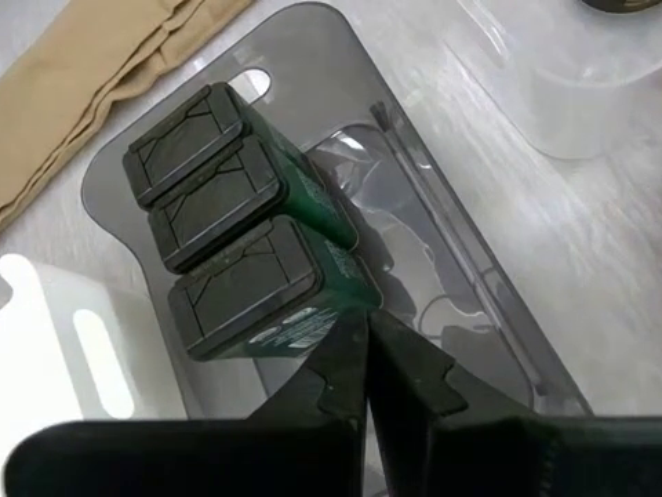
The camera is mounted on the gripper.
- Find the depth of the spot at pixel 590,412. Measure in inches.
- Around 7.2 in
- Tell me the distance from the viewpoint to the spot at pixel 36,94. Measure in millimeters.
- Around 342 mm
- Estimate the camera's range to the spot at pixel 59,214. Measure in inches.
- Around 12.7 in
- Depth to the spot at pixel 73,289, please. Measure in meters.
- Around 0.214 m
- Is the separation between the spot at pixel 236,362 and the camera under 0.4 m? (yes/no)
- Yes
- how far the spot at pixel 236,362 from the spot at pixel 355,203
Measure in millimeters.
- Around 108 mm
